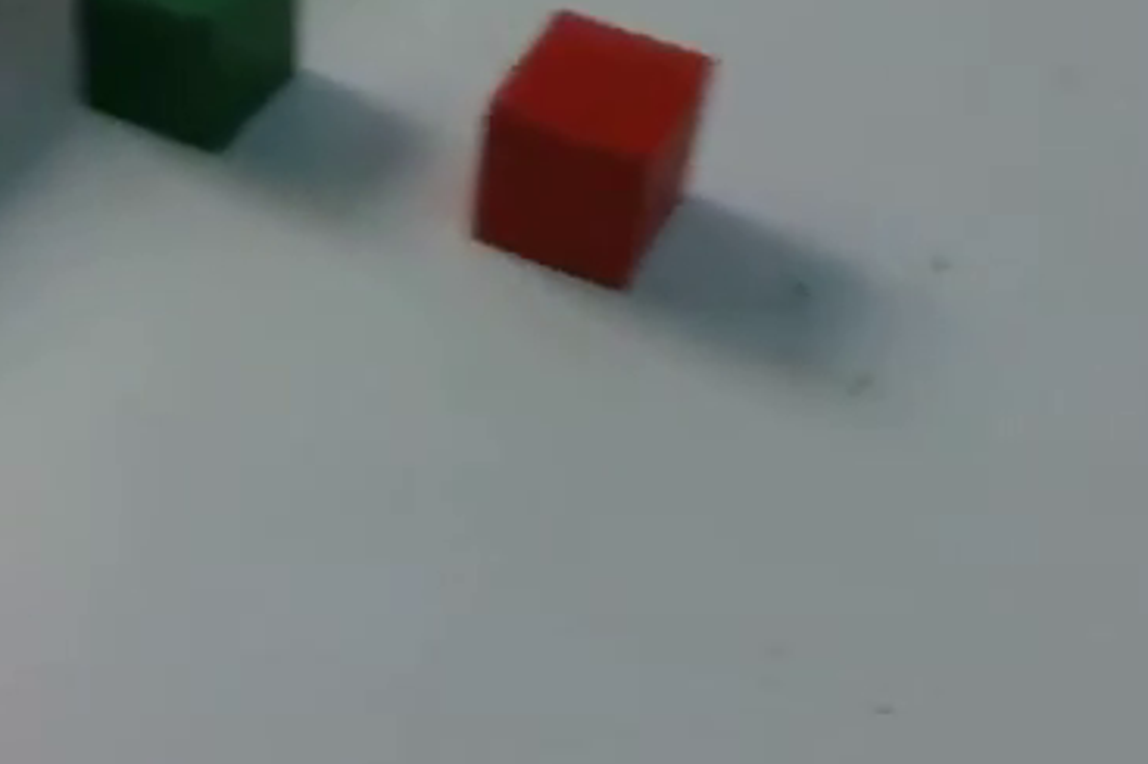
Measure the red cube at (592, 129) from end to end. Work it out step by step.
Real size ≈ 6.8 cm
Opposite edges: (548, 263), (625, 33)
Apparent size = √((625 − 548)² + (263 − 33)²) = 243 px
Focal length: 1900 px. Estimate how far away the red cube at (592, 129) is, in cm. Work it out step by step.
Distance = focal length × real size ÷ apparent size = 1900 × 6.8 ÷ 243 = 53.2 cm
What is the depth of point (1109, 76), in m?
0.606
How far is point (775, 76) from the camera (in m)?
0.606
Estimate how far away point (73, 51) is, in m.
0.614
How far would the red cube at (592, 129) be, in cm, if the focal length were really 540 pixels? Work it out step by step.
Distance = focal length × real size ÷ apparent size = 540 × 6.8 ÷ 243 = 15.1 cm
